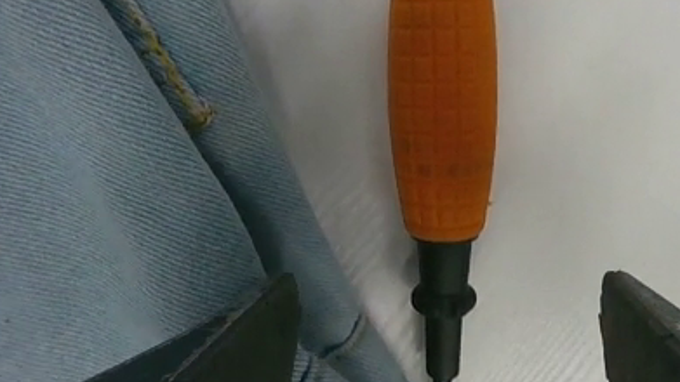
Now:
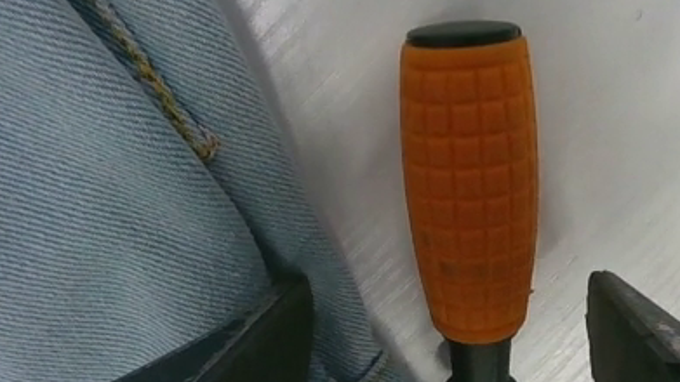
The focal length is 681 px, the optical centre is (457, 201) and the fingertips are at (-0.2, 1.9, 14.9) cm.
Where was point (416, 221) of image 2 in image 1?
[397, 132]
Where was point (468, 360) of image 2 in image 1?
[437, 260]
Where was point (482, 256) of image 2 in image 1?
[454, 159]
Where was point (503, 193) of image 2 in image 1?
[474, 106]
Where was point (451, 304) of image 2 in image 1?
[425, 204]
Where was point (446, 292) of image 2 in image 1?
[421, 193]
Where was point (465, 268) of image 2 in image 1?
[440, 169]
